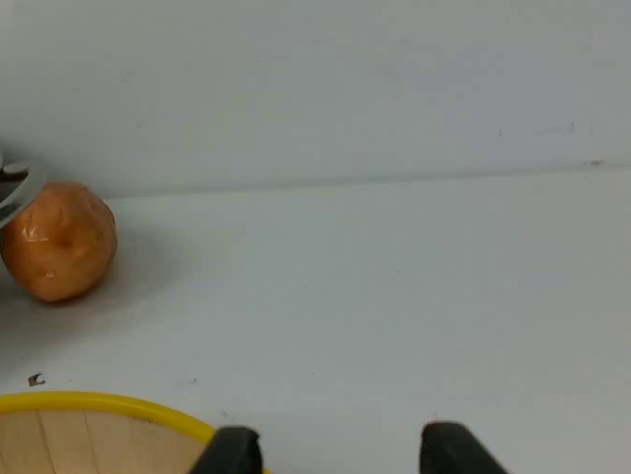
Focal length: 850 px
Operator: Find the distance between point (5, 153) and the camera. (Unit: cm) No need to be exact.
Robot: 59 cm or so.
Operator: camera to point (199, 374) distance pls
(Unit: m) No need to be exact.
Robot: The camera is 0.41 m from point (199, 374).
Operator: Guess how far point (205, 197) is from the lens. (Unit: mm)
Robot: The camera is 582 mm from point (205, 197).
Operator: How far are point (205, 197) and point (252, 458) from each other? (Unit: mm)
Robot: I'd say 485 mm.
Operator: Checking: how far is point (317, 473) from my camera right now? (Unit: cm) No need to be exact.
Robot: Point (317, 473) sits about 35 cm away.
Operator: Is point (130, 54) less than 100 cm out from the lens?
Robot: yes
